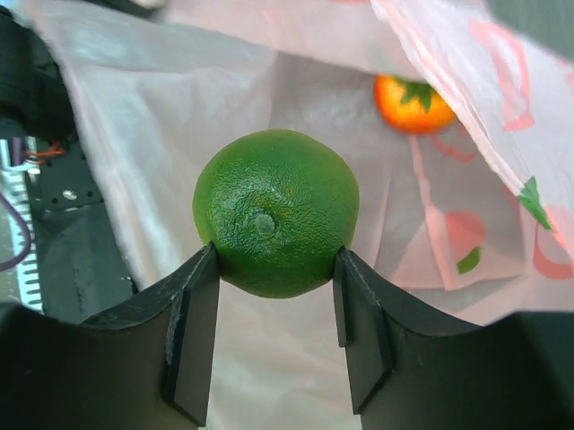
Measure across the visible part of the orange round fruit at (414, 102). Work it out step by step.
Real span: about 4.4 cm
Opposite edges: (408, 133), (418, 83)
Span in pixels = sqrt((418 - 408)^2 + (133 - 83)^2) = 51 px
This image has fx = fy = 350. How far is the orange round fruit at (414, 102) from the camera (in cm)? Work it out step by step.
Depth = focal length * real span / span in pixels = 350 * 4.4 / 51 = 30.2 cm
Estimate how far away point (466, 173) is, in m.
0.341
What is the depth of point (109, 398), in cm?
6.2
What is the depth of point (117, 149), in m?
0.346
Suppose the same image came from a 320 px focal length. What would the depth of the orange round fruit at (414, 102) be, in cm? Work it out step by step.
Depth = focal length * real span / span in pixels = 320 * 4.4 / 51 = 27.6 cm
